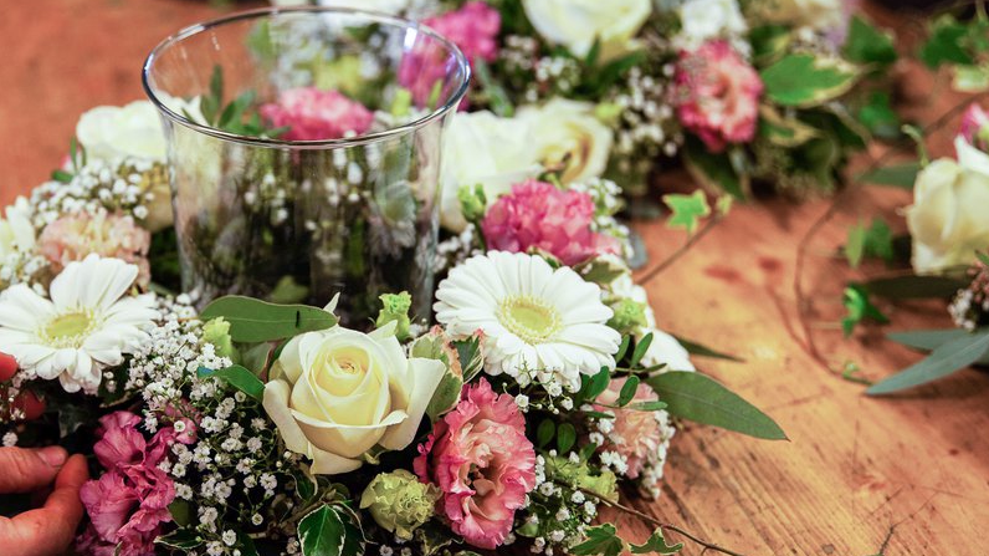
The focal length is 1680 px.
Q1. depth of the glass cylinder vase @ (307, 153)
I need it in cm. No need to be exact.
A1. About 73 cm.

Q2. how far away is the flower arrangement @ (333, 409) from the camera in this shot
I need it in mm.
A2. About 675 mm.

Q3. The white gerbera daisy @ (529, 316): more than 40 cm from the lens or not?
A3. Yep.

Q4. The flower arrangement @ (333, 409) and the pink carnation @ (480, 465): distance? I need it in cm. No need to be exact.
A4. About 7 cm.

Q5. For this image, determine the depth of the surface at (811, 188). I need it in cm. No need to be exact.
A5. About 99 cm.

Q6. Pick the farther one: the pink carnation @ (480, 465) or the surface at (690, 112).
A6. The surface at (690, 112).

